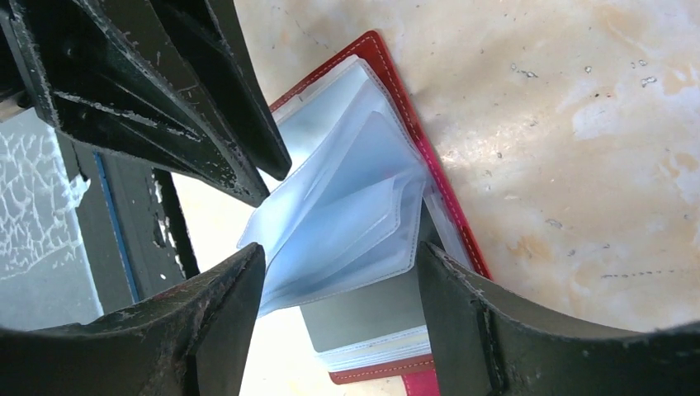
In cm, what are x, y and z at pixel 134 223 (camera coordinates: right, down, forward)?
(-17.1, 1.8, 28.1)

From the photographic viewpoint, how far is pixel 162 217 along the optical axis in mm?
265

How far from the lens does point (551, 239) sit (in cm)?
14.4

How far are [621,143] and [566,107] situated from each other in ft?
0.076

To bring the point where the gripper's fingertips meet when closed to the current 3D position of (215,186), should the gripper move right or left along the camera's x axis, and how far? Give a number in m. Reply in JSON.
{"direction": "left", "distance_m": 0.052}

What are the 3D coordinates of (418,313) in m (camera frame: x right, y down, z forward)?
(0.030, 0.050, 0.156)

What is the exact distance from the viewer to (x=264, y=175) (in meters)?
0.195

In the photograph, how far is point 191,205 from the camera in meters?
0.250

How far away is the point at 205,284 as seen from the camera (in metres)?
0.096

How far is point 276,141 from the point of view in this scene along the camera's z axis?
0.154 meters

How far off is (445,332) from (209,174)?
0.104 m

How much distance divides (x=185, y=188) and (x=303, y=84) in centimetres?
12.2

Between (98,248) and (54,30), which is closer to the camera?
(54,30)

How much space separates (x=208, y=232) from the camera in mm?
244

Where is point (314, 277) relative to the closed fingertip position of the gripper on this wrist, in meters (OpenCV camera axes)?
(-0.009, 0.008, -0.017)

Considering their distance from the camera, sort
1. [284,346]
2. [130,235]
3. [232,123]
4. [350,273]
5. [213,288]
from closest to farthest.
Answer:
1. [213,288]
2. [350,273]
3. [232,123]
4. [284,346]
5. [130,235]

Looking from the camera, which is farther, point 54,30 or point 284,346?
point 284,346

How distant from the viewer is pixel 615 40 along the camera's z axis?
0.419 ft

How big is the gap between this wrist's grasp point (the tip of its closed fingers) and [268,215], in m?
0.034

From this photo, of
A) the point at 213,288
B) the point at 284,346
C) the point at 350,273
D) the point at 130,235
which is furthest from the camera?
the point at 130,235

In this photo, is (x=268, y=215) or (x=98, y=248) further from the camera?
(x=98, y=248)

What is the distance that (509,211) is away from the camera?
5.93 inches

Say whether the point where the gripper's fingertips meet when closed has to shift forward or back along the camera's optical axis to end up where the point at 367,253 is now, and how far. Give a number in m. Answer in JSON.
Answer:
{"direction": "back", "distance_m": 0.024}

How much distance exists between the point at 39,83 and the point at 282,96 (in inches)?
4.25

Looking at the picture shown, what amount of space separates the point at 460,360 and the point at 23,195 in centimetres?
45.6

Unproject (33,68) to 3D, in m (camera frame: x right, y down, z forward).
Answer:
(-0.099, -0.041, 0.110)

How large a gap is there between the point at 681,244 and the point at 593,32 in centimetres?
8.2
